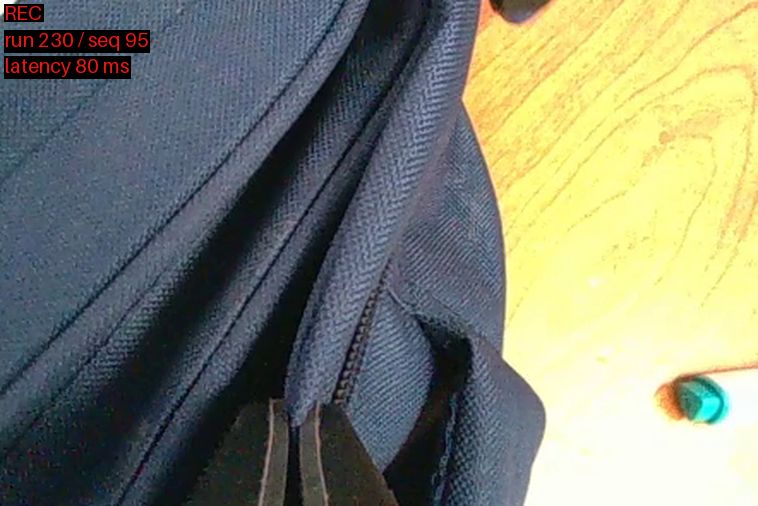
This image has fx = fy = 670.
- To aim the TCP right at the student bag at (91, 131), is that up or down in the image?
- up
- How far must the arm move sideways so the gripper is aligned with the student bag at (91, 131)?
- left by 3.7cm
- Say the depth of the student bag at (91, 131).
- about 12.0cm
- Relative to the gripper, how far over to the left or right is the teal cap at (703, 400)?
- right by 10.6cm
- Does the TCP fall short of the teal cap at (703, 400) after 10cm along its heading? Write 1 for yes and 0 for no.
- 0
